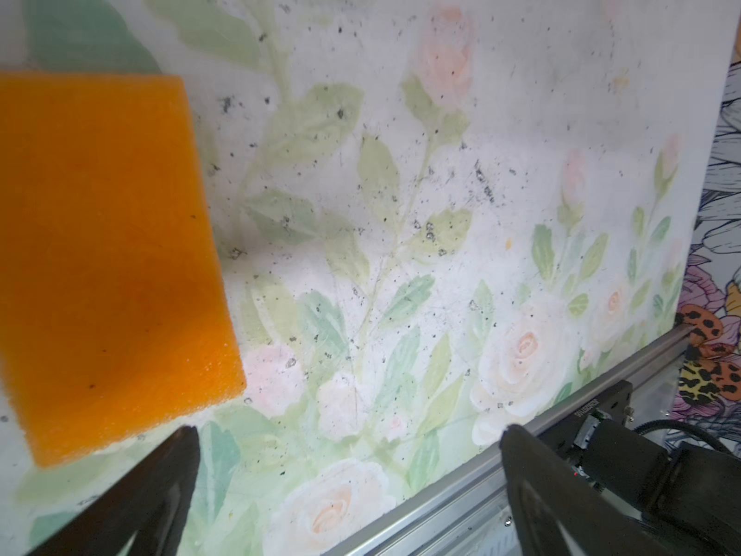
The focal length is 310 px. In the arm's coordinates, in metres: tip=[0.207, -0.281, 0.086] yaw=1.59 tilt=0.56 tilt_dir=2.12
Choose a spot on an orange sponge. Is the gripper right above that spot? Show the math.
Orange sponge: pixel (62, 186)
Where the gripper would land: (277, 348)
Gap right in the image ≈ -0.070 m
Gap up in the image ≈ 0.073 m
Image right, in the arm's axes = (cos(yaw), sin(yaw)) = (cos(1.59), sin(1.59)) = (-0.019, 1.000)
Image up, in the arm's axes = (-sin(yaw), cos(yaw)) = (-1.000, -0.019)
Move = gap right * image right + gap up * image up = -0.070 * (-0.019, 1.000) + 0.073 * (-1.000, -0.019) = (-0.072, -0.071) m
New position = tip + move = (0.207, -0.281) + (-0.072, -0.071) = (0.135, -0.352) m
Distance to move = sqrt((-0.072)^2 + (-0.071)^2) = 0.101 m
Lined up (within 0.02 m)? 0.101 >= 0.02, so no
